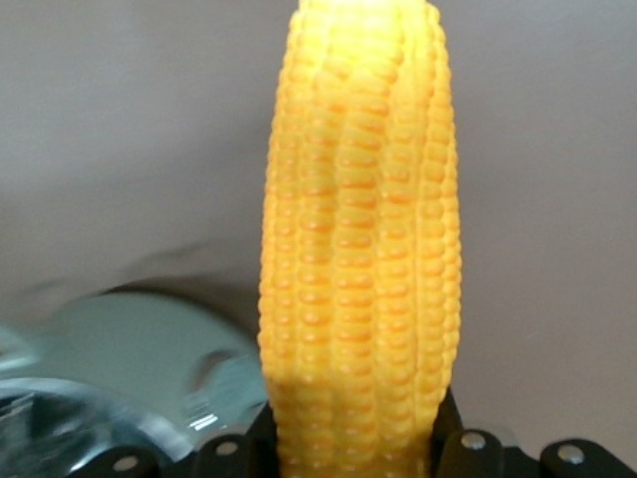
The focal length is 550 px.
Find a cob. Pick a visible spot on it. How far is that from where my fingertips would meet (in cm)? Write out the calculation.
Where the fingertips would meet: at (366, 393), depth ≈ 16.4 cm
Cob: at (359, 274), depth ≈ 11.8 cm
Ahead = object depth - fingertip depth = 11.8 - 16.4 = -4.6 cm
Right of the fingertips ≈ 0.2 cm
Down from the fingertips ≈ -4.2 cm
Distance = √(ahead² + right² + down²) = √((-4.6)² + 0.2² + (-4.2)²) = 6.2 cm
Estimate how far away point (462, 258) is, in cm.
42.6
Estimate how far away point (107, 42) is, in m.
0.40
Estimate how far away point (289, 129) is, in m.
0.12
